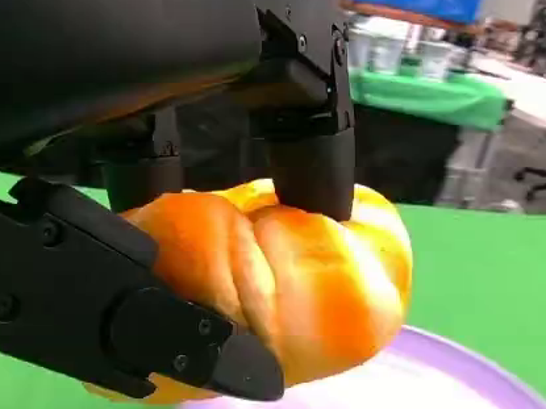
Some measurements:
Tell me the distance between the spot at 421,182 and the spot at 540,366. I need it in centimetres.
58.9 centimetres
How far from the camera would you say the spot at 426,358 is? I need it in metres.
0.292 metres
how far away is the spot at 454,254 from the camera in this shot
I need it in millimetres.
467 millimetres
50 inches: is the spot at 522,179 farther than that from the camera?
Yes
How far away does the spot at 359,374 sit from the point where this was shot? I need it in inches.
11.2 inches
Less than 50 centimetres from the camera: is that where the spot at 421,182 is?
No
